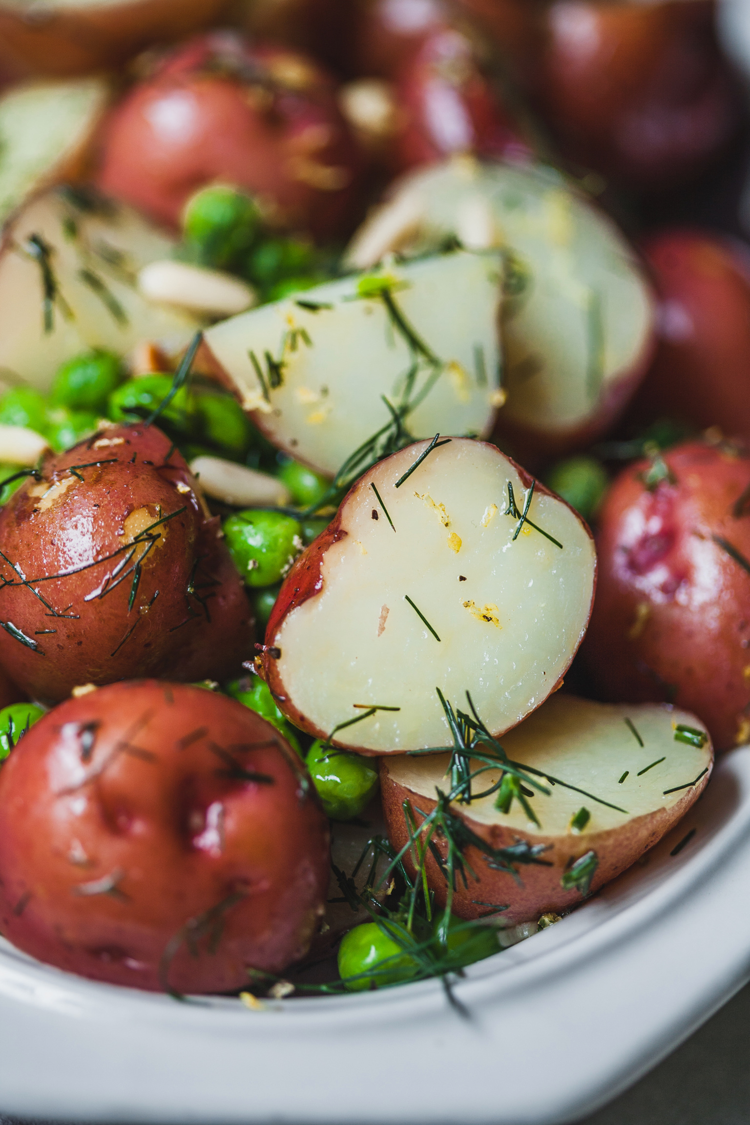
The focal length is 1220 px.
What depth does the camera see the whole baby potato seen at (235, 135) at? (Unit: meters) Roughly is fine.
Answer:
0.20 meters.
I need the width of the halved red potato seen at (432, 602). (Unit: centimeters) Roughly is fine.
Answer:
4 centimeters.
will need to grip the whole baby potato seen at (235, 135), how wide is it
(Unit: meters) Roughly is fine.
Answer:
0.04 meters.
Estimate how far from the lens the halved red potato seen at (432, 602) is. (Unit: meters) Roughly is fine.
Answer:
0.14 meters.
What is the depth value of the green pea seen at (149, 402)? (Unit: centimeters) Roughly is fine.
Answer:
16 centimeters.
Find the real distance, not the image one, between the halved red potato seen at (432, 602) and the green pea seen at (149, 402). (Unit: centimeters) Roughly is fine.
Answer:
5 centimeters.
